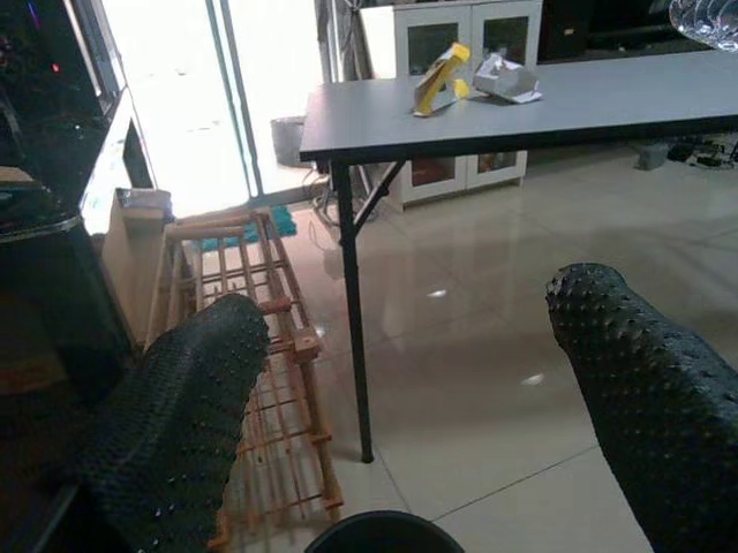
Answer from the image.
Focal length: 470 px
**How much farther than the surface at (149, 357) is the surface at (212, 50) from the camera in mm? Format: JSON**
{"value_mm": 1774}

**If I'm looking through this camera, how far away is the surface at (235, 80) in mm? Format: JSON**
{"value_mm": 1912}

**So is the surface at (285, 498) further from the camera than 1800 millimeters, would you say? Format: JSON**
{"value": false}

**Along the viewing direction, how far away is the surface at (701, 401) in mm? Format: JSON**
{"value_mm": 61}

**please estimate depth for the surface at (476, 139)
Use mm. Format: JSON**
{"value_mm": 647}

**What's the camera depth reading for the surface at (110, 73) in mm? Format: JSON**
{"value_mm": 1146}

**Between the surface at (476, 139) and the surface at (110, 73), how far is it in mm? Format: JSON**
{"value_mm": 998}

